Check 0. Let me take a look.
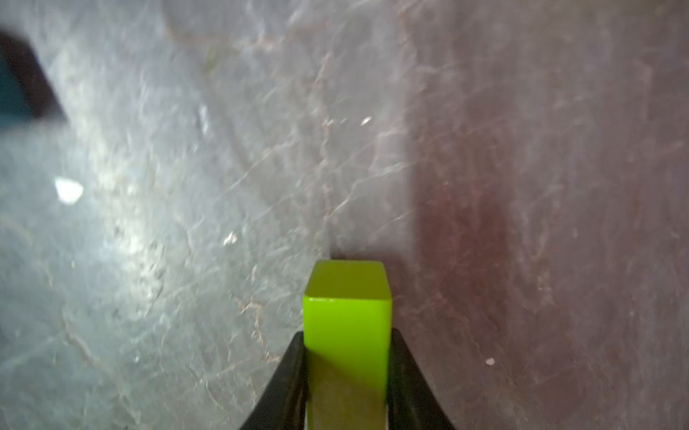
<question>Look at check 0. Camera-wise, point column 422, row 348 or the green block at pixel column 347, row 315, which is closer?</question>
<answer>the green block at pixel column 347, row 315</answer>
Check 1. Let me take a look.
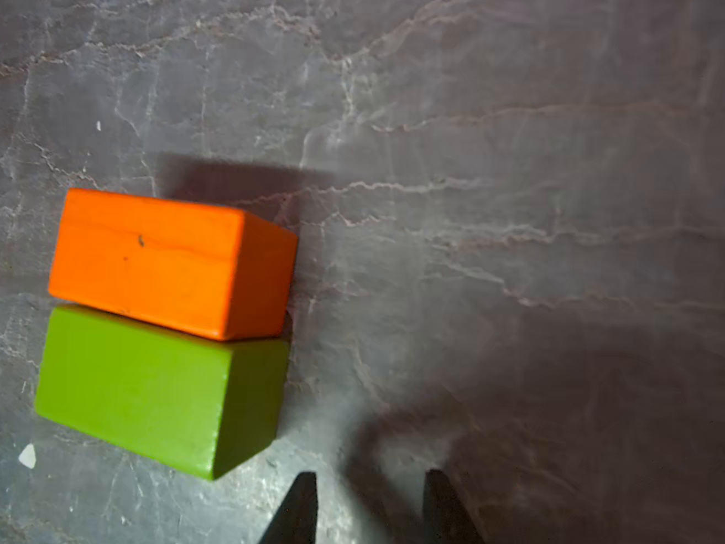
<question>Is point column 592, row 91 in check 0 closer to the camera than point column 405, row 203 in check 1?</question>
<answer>no</answer>
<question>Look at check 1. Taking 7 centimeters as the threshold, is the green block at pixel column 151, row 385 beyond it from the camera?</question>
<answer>yes</answer>
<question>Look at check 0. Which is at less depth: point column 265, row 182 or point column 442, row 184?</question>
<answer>point column 265, row 182</answer>
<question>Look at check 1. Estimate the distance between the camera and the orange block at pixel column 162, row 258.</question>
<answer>roughly 9.5 centimeters</answer>
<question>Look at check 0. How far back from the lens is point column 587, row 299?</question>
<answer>roughly 17.6 centimeters</answer>
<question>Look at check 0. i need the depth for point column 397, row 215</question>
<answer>roughly 12.6 centimeters</answer>
